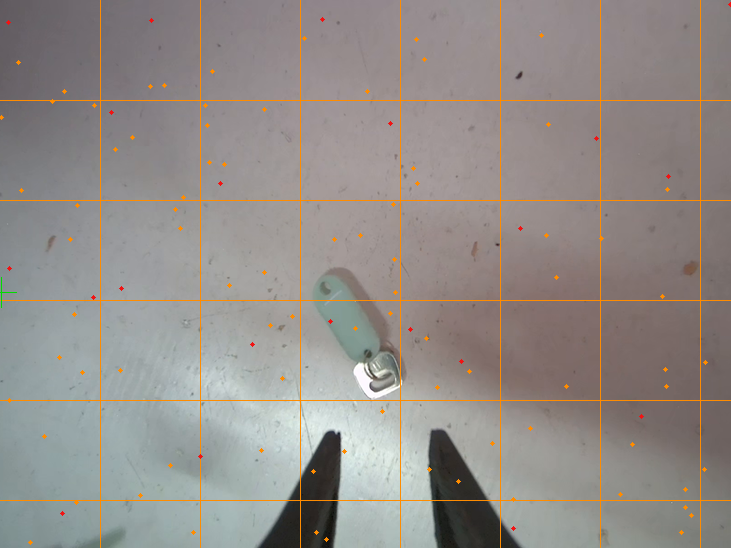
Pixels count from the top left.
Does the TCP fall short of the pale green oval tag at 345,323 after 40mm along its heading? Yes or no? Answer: Yes
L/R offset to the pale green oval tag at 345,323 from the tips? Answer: 18mm left
